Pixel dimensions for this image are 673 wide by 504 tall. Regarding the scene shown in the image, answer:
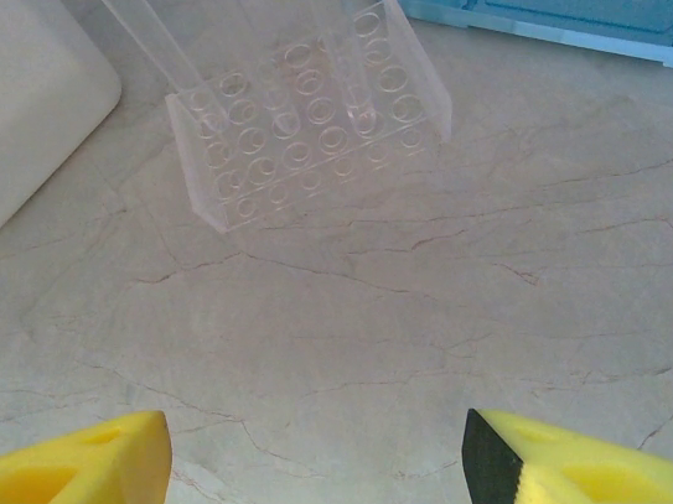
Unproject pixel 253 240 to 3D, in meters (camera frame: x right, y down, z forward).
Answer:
(-0.045, -0.006, 0.262)

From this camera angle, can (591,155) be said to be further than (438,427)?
Yes

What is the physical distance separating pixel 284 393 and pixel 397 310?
0.07 metres

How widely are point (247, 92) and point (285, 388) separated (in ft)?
0.56

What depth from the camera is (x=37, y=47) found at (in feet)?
0.78

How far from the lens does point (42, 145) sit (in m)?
0.28

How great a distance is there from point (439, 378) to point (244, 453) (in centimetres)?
9.8

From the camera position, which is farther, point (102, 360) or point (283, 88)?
point (283, 88)

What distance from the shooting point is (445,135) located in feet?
0.84

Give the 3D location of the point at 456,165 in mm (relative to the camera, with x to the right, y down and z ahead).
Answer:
(61, -44, 253)

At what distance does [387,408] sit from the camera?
22.2cm

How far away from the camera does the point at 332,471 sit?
21.8 centimetres

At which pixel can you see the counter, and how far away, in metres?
[414, 325], 0.232 metres

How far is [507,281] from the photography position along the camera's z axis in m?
0.23

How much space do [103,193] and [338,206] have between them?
0.15 m

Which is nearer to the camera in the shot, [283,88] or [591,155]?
[591,155]

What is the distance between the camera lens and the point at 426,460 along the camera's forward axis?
0.699 feet

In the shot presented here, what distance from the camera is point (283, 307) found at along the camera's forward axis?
24.7 centimetres
